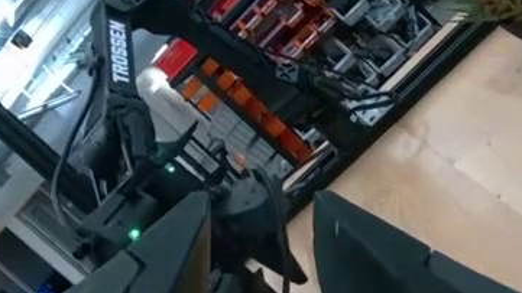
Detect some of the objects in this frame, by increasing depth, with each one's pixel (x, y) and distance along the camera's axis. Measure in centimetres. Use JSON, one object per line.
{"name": "gray storage bin", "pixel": [414, 31], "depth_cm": 212.6}
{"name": "gray storage bin", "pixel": [395, 54], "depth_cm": 215.5}

